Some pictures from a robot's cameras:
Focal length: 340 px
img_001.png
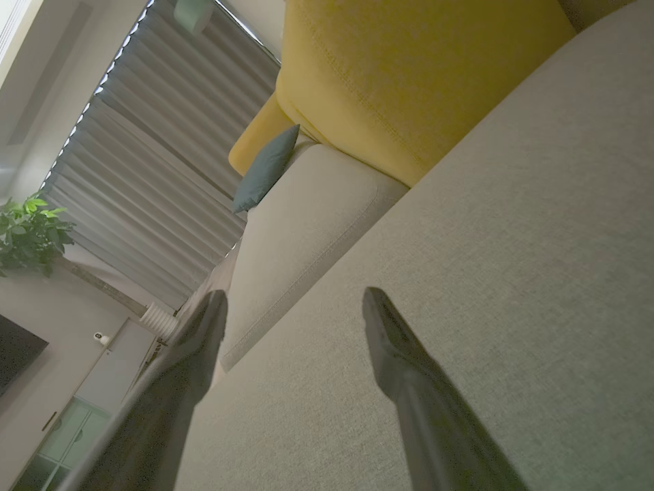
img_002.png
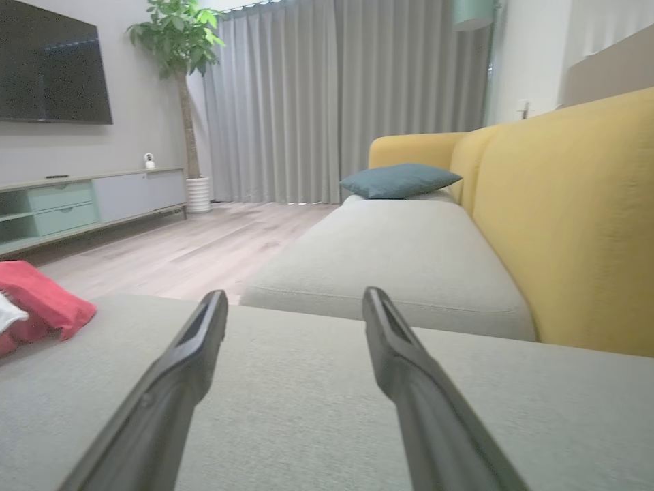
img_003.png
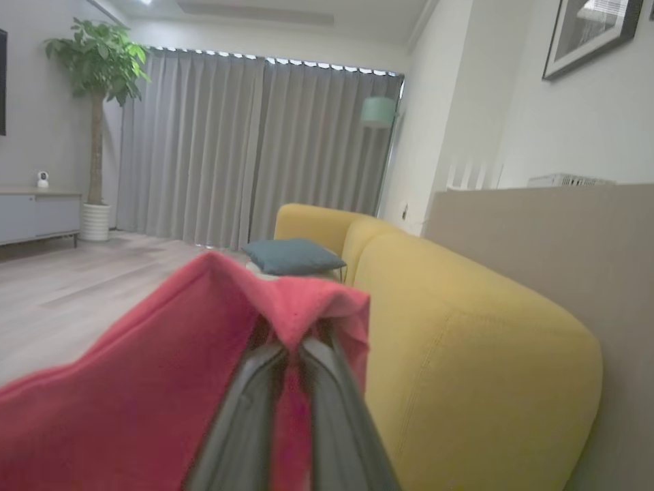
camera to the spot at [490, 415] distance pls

Close to 525 millimetres.

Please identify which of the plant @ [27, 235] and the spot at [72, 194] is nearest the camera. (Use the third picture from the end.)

Pretty sure it's the plant @ [27, 235].

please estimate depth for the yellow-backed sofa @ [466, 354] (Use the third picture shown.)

Its depth is about 526 millimetres.

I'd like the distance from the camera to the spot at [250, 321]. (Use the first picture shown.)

It's roughly 703 millimetres from the lens.

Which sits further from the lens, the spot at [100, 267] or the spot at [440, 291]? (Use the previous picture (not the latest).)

The more distant is the spot at [100, 267].

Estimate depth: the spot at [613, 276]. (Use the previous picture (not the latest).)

I'd estimate 485 millimetres.

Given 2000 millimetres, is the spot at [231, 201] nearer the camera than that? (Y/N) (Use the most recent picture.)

N

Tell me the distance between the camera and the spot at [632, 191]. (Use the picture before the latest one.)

Maybe 459 millimetres.

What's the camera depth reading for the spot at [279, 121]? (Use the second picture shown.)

3859 millimetres or so.

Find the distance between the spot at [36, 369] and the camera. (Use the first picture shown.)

Depth: 2309 millimetres.

